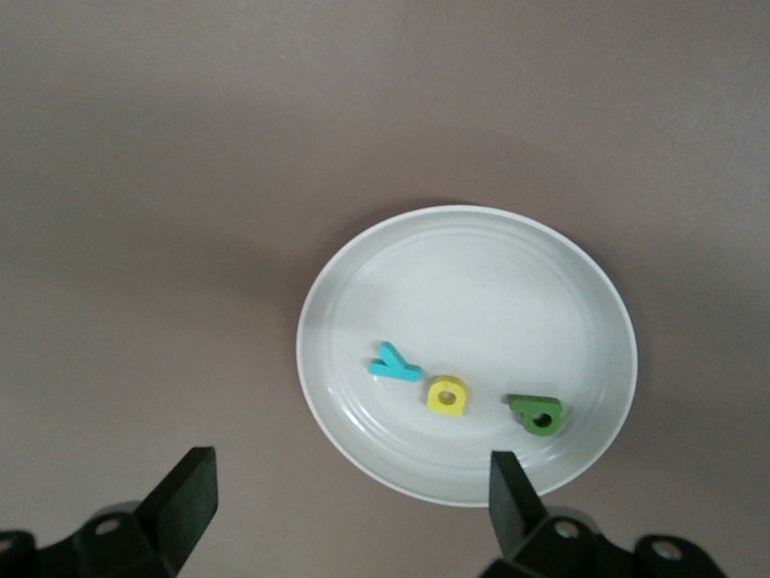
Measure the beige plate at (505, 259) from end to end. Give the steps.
Physical size ~ 19.7 cm
Edge pixels: (296, 357), (637, 357)
Size in pixels = 637 - 296 = 341 px
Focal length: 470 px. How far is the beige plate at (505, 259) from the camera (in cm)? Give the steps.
Depth = focal length * physical size / size in pixels = 470 * 19.7 / 341 = 27.2 cm
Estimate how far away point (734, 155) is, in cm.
23.3
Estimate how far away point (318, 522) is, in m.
0.370
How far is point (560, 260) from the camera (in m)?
0.252
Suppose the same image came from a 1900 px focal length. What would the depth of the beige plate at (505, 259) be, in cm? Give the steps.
Depth = focal length * physical size / size in pixels = 1900 * 19.7 / 341 = 109.8 cm
